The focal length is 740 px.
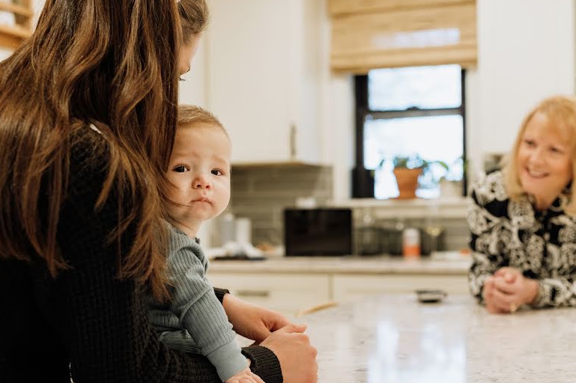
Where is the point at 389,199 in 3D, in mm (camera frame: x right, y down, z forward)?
(613, 48, 4462)

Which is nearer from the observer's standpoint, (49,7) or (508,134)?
(49,7)

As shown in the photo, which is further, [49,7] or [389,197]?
[389,197]

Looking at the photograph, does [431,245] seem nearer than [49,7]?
No

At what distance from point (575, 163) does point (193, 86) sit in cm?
241

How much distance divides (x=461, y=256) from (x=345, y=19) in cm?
161

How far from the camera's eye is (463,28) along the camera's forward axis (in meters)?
4.26

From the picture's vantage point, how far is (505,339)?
5.19ft

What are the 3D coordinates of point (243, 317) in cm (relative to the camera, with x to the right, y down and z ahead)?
(-8, 22, 128)

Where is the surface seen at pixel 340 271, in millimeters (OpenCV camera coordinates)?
(257, 396, 3633)

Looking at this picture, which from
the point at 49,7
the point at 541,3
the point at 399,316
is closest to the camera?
the point at 49,7

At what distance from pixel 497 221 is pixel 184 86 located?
217 cm

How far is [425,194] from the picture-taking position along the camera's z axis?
4425 mm

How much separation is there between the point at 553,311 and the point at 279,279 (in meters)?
1.82

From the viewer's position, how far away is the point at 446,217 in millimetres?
4337

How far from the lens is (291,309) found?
3694 millimetres

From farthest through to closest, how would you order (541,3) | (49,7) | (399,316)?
(541,3) > (399,316) > (49,7)

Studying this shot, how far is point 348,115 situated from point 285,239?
0.97 metres

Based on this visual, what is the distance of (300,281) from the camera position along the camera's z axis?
12.1ft

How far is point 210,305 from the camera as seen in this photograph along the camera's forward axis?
3.26ft

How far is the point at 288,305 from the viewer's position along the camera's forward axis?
3704mm

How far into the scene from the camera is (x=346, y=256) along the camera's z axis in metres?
4.11

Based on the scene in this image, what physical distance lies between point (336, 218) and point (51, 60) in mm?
3273
